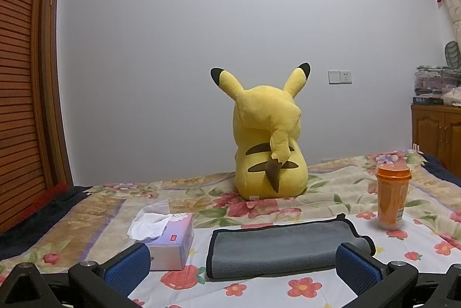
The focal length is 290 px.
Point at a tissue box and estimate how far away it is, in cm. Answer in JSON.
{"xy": [169, 248], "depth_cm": 48.2}
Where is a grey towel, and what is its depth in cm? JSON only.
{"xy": [273, 250], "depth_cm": 51.8}
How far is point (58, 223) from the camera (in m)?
0.677
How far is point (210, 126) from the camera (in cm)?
182.4
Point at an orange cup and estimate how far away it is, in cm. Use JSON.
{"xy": [393, 178], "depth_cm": 53.6}
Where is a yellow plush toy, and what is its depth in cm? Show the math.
Position in the image: (271, 166)
Endpoints: (261, 85), (267, 197)
Size in pixels = √((267 - 261)² + (197 - 85)²) = 112 px
Real size ≈ 34.3 cm
Depth = focal length × real size / size in pixels = 290 × 34.3 / 112 = 88.8 cm
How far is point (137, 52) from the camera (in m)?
1.667
